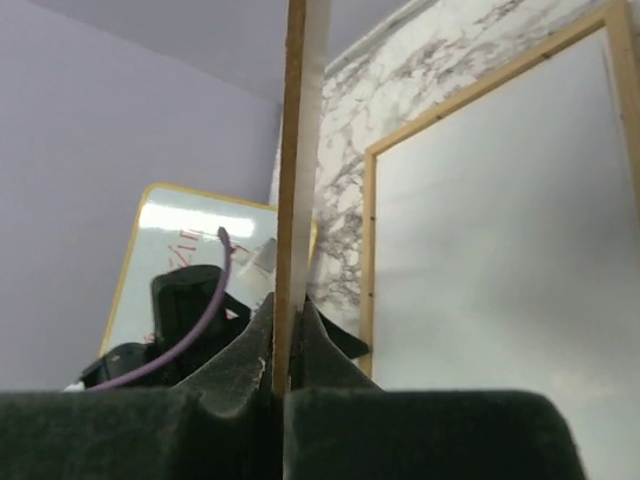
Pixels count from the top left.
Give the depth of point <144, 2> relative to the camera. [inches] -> 29.9 inches
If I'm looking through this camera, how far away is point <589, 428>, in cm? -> 34.7 centimeters
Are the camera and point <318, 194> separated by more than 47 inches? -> no
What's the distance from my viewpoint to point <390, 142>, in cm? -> 63.2 centimeters
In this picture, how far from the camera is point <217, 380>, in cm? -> 8.3 centimeters
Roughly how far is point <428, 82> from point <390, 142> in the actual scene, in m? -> 0.090 meters
